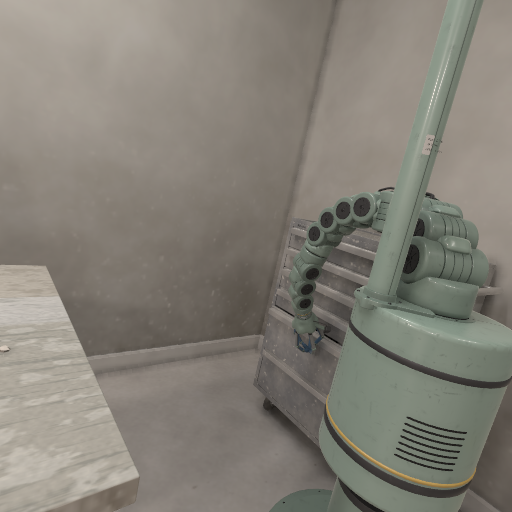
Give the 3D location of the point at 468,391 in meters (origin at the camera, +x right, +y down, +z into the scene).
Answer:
(0.335, 0.214, 0.539)

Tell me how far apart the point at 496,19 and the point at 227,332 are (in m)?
1.997

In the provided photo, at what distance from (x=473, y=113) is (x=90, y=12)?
5.124 feet

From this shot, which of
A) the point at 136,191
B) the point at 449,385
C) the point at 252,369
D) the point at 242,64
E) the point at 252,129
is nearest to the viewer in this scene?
the point at 449,385

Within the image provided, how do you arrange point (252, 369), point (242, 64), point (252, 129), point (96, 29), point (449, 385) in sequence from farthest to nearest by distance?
point (252, 369) > point (252, 129) > point (242, 64) > point (96, 29) > point (449, 385)

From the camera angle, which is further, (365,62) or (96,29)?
(365,62)

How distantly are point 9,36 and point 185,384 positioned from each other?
1628mm

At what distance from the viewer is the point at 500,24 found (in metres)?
1.335

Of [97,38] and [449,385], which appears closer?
[449,385]

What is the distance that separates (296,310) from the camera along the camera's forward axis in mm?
1151

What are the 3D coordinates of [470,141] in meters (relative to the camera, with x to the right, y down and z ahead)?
(0.878, -0.469, 1.399)

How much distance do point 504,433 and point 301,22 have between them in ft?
7.019

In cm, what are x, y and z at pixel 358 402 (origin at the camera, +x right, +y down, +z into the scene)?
(18.6, 26.6, 62.1)

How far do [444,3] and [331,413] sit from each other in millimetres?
1779

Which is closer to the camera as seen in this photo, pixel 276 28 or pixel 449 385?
pixel 449 385

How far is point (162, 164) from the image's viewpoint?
1631 mm

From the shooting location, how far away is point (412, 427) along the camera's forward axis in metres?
0.562

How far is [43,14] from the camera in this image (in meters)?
1.224

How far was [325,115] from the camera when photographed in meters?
2.004

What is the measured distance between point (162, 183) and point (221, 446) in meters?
1.208

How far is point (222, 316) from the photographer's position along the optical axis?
6.948 feet

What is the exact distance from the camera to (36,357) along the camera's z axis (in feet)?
1.926

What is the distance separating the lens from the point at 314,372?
1360mm
